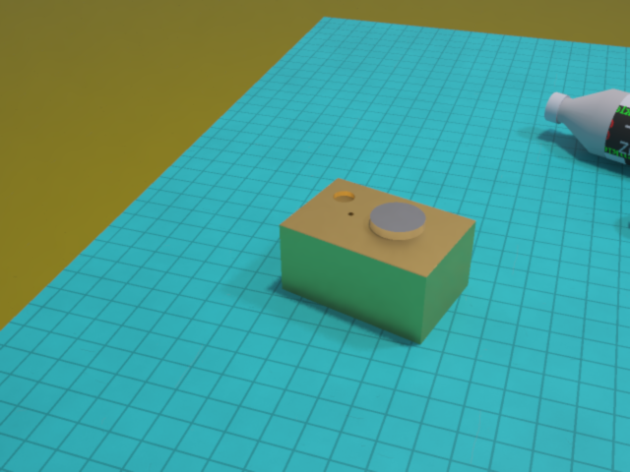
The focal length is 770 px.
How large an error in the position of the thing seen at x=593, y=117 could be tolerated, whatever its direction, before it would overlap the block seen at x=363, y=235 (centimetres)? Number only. 24
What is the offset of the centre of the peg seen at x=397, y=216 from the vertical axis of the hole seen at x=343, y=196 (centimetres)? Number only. 5
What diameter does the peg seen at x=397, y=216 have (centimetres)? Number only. 4
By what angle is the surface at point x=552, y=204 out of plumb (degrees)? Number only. 90
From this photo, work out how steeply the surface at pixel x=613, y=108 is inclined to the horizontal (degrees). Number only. 39
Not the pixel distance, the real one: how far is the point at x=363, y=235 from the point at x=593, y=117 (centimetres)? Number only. 32
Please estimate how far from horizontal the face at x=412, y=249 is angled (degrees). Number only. 0
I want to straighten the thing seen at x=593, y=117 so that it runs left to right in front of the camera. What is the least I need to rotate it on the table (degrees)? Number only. 41
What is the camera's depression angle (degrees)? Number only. 34
